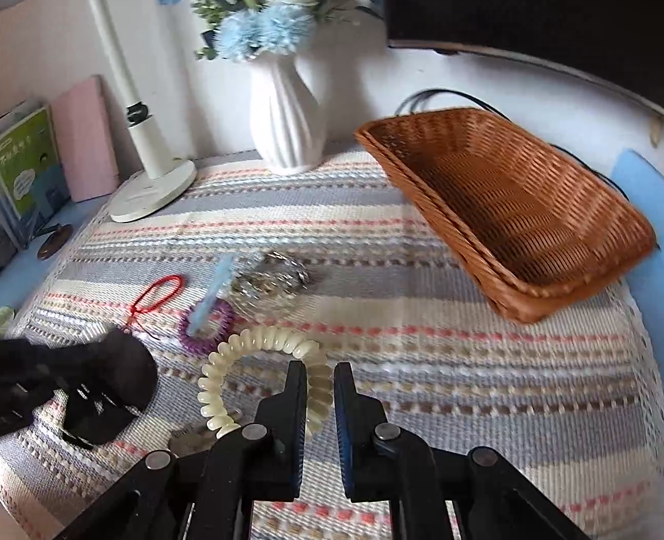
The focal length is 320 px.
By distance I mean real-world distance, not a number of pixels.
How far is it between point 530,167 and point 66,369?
43.5cm

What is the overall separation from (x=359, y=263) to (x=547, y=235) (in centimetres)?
18.0

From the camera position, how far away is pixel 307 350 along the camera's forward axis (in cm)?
12.6

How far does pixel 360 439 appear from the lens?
7.5cm

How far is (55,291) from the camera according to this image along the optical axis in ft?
1.014

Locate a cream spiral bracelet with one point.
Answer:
(263, 342)

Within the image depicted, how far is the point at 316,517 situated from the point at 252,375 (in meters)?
0.105

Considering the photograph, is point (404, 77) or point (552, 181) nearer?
point (552, 181)

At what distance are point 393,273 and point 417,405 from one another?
112 mm

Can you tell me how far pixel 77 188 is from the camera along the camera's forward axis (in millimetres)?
512

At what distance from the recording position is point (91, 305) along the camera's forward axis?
0.278 m

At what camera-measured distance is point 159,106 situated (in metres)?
0.441

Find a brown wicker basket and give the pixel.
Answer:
(516, 205)

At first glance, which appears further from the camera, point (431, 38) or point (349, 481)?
point (431, 38)

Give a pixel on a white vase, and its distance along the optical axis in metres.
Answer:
(286, 116), 0.335 metres

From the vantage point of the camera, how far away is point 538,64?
234 mm

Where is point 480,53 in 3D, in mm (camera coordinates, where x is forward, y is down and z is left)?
(247, -230, -157)

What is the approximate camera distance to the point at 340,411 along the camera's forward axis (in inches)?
3.49

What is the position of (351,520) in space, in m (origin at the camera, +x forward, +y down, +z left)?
(0.130, 0.133, -0.012)

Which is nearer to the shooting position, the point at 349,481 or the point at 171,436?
the point at 349,481
